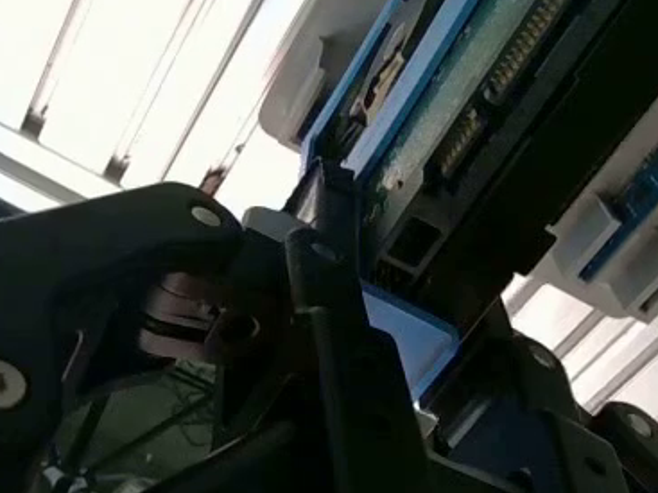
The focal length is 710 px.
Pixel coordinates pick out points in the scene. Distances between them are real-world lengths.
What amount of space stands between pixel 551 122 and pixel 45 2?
0.249 m

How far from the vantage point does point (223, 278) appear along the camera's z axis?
107 millimetres

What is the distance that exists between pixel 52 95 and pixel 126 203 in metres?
0.238

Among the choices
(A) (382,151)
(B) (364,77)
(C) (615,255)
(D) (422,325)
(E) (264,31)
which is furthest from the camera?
(C) (615,255)

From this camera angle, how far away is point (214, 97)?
12.30 inches

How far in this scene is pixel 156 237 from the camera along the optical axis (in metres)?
0.100

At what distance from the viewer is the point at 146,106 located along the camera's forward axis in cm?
31.6

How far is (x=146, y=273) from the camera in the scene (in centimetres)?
9.7

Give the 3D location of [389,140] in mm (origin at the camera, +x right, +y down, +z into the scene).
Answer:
(13, -22, 150)

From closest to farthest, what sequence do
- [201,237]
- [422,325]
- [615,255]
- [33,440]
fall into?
1. [33,440]
2. [201,237]
3. [422,325]
4. [615,255]

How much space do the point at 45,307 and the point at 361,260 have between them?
0.218ft

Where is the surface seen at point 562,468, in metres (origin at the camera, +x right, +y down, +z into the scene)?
(0.030, 0.029, 0.090)

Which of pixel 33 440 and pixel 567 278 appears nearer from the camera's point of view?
pixel 33 440

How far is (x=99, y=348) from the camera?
0.323ft

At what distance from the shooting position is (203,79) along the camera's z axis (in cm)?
30.9

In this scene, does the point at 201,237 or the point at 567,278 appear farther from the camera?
the point at 567,278

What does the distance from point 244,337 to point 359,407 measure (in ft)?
0.110

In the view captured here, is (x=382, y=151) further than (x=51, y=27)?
No

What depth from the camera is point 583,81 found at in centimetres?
11.1

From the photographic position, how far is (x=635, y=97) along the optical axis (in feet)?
0.365

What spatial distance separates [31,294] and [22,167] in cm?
27.9

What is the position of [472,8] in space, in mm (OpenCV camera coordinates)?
(28, -46, 138)

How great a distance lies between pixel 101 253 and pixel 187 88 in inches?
9.14
